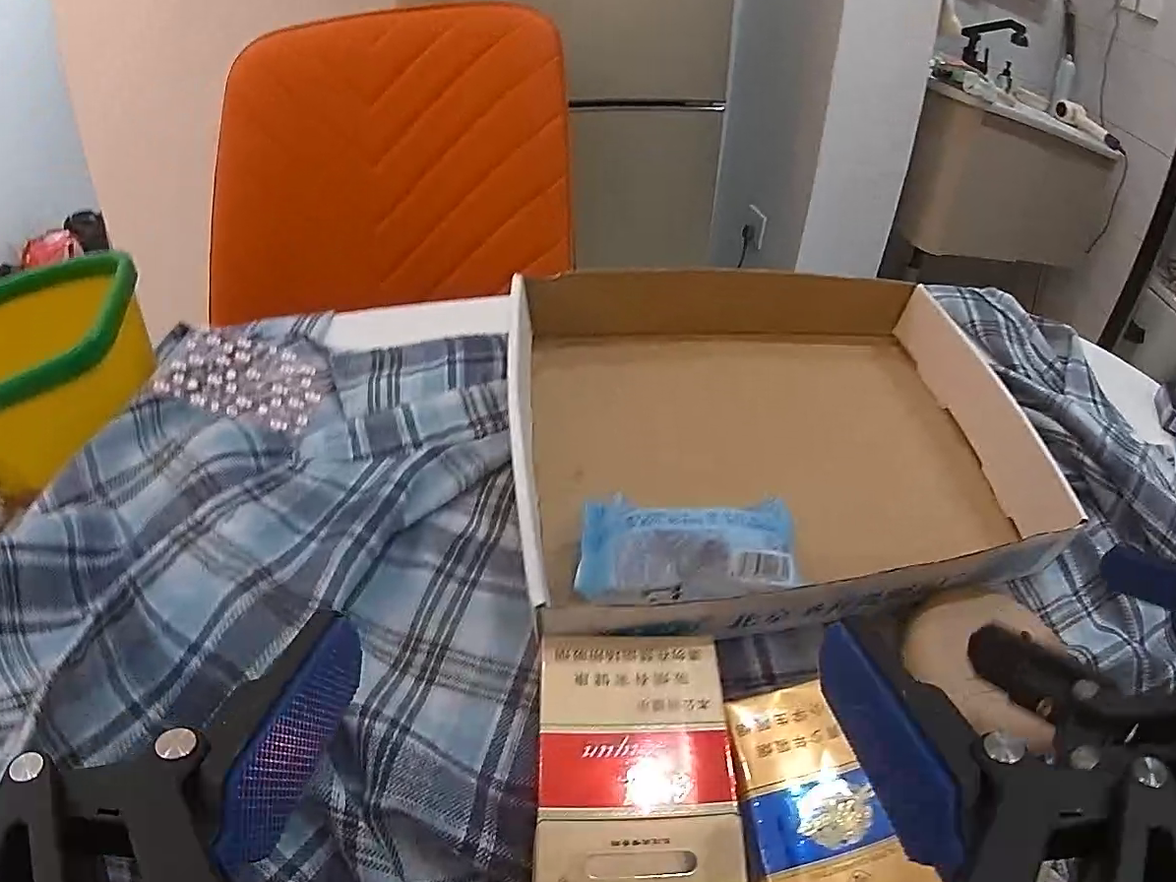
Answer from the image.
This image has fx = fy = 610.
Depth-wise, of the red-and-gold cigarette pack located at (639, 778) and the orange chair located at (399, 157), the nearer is the red-and-gold cigarette pack.
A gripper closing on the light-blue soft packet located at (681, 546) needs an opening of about 3.1 centimetres.
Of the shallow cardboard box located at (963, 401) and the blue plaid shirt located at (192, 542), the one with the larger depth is the shallow cardboard box.
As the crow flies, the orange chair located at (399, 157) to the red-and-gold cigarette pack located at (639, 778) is 51.5 centimetres.
